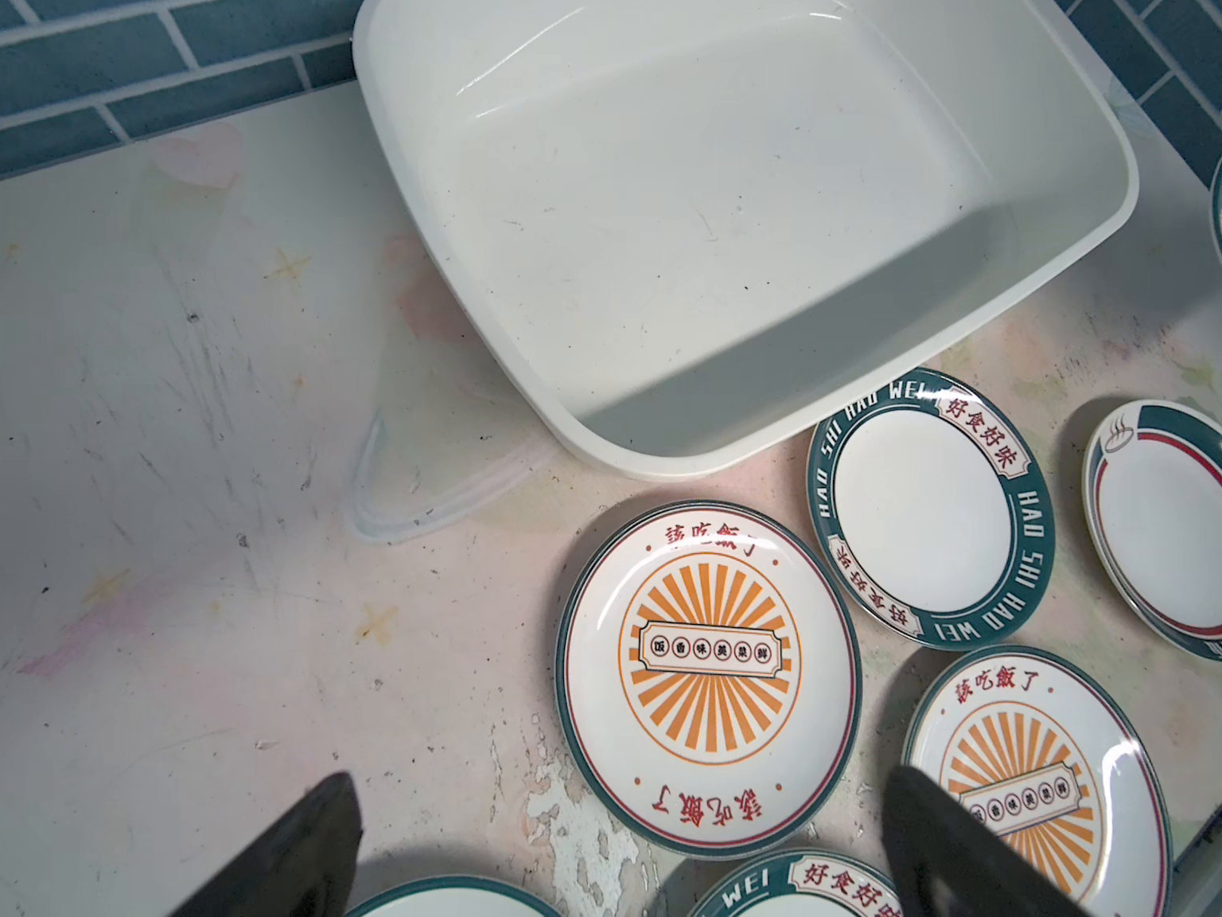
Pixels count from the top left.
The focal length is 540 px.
Would the ringed plate near (x=1182, y=513) appear on the right or left if this photo were shown unmirrored?
a: right
b: left
a: right
Suppose the image is mirrored so that its top and bottom trade places. Is the ringed plate near (x=1182, y=513) then on the left or right side?
a: left
b: right
b: right
